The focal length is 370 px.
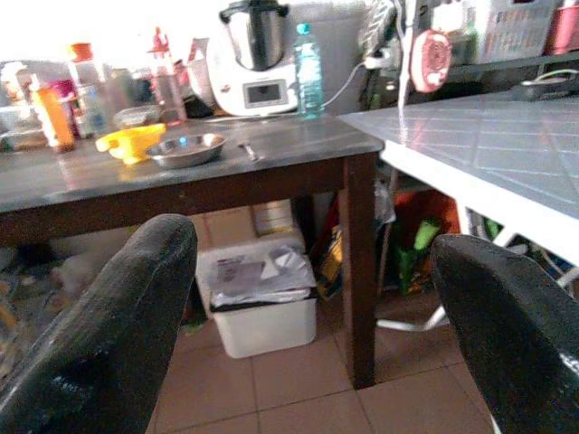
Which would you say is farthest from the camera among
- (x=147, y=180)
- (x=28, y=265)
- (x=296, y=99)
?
(x=28, y=265)

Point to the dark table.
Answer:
(271, 157)

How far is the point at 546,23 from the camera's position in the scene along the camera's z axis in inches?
40.26

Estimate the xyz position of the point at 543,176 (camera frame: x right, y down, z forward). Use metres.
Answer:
(0.303, -0.045, 0.445)

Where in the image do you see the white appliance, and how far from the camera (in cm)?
(259,85), 101.4 cm

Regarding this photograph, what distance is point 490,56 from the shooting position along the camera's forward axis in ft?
3.36

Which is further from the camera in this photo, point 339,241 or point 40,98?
point 339,241

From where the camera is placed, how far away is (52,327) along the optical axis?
0.06 m

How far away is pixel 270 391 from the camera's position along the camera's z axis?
1039 mm

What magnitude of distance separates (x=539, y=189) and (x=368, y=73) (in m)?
0.91

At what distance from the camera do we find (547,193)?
0.40 meters

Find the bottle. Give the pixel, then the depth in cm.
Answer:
(308, 60), 89.7 cm

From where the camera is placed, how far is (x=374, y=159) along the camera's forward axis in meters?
0.71

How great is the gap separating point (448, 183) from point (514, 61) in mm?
752

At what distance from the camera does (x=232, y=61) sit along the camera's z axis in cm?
103.9

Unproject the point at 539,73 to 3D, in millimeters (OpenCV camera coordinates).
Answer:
(737, -422, 1101)

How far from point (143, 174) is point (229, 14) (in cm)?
57.1

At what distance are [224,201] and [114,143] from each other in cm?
24.0

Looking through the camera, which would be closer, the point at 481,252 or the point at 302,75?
the point at 481,252

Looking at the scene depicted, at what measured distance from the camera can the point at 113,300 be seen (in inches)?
2.53
